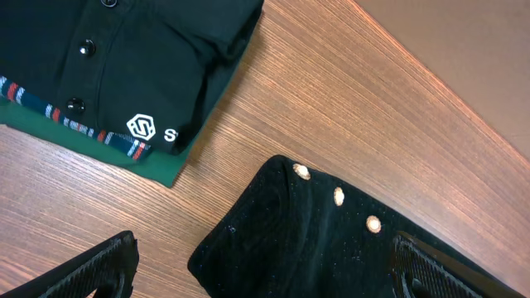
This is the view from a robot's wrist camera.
Input: Mirror the photo across its vertical centre line. From the white hexagon logo, which way is the pale round button at (373, 220) now, right or left?
Output: Left.
Input: If the column index for the white hexagon logo were accidentally copied from the pale round button at (373, 220), would it be too large or too small, with columns numbered left to right?
Output: Too large.
Input: Suppose a person claims the pale round button at (373, 220) is farther from the lens than the white hexagon logo. Is that person wrong or right?
Output: Right.
